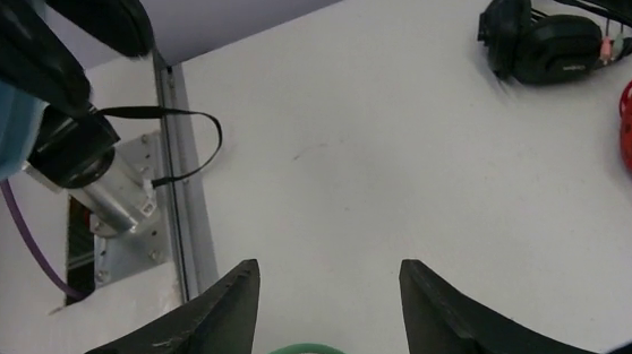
Operator: The headphones seen at (535, 46): nearer than 8 inches to the end effector's fingertips?
(A) Yes
(B) No
Robot: B
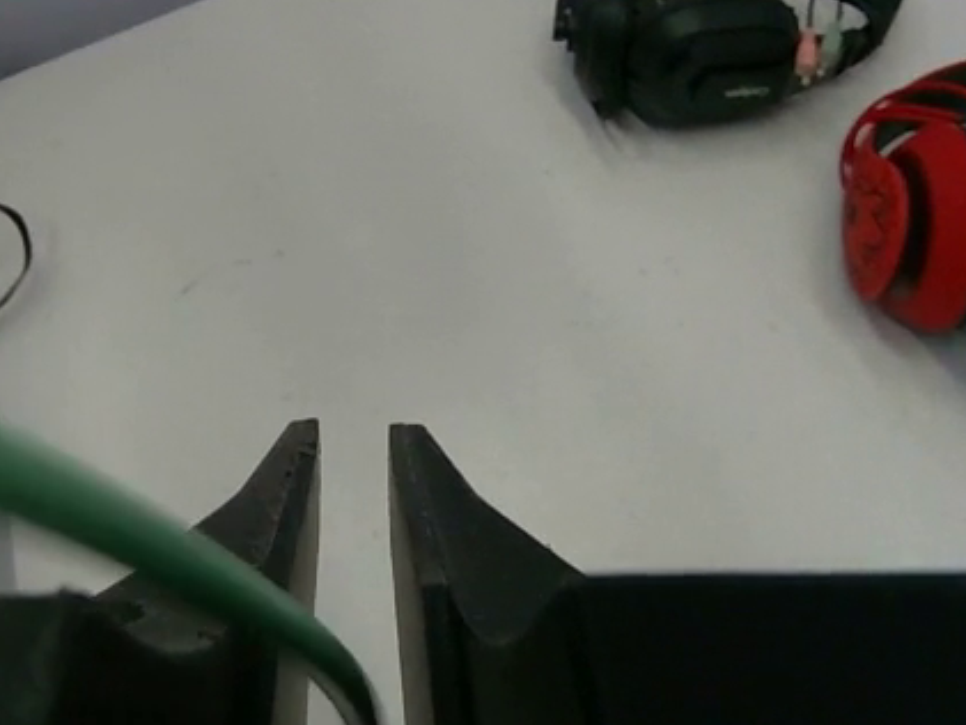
Operator: The headphones seen at (666, 49): nearer than 9 inches to the end effector's fingertips?
(A) Yes
(B) No
Robot: B
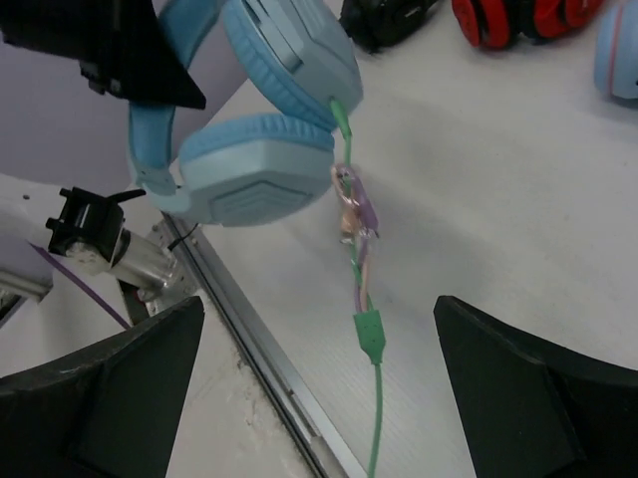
Operator: The headphones seen at (490, 24): nearer than 30 inches to the end effector's fingertips?
(A) Yes
(B) No
Robot: A
